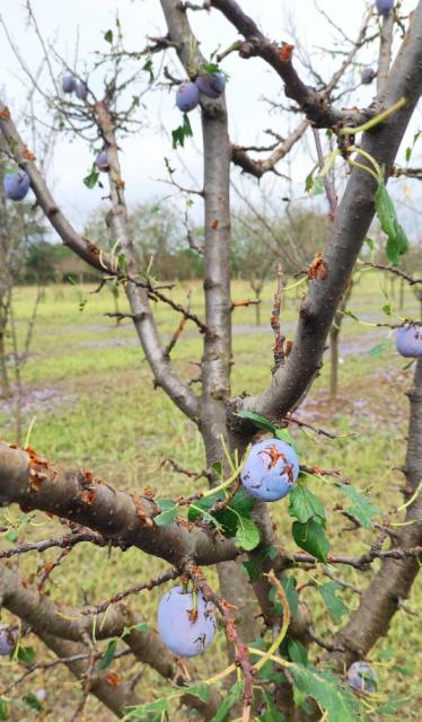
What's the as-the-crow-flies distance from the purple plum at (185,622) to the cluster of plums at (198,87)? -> Approx. 58.4 cm.
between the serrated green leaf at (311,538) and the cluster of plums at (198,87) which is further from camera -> The cluster of plums.
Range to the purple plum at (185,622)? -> Approx. 52.1 cm.
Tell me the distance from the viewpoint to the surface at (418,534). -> Approx. 79.3 cm.
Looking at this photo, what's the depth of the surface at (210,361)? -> Approx. 84.0 cm.
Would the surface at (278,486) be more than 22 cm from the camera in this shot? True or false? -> True.
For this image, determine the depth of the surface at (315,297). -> Approx. 41.3 cm.
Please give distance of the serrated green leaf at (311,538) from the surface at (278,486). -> Approx. 5.3 cm.
